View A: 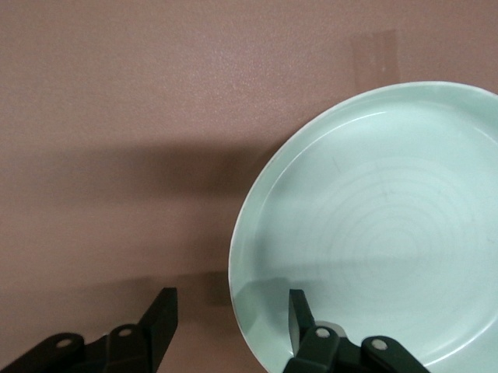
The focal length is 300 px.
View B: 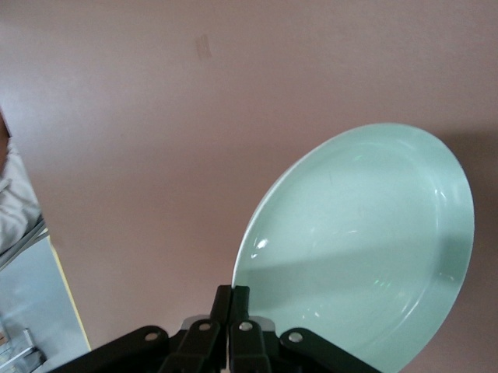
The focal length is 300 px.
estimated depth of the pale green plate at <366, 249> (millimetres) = 180
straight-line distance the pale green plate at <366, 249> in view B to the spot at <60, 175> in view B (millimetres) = 762
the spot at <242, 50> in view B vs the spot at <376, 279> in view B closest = spot at <376, 279> in view B
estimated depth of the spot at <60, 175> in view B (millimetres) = 724
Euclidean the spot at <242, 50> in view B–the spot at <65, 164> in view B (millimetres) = 538
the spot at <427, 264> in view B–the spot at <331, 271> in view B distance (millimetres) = 70
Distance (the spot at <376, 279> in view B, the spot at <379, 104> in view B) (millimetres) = 206
